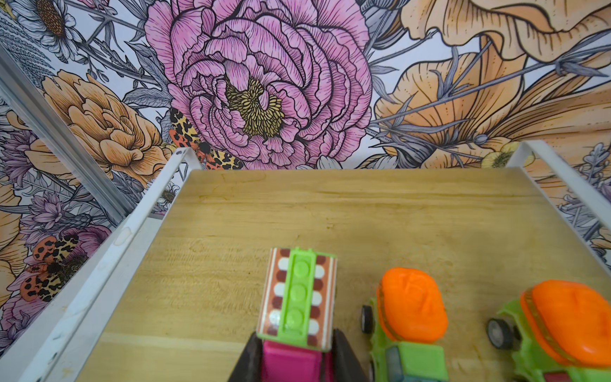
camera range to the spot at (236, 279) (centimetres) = 14.6
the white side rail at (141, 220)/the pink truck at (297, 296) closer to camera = pink truck
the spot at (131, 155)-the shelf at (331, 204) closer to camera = shelf at (331, 204)
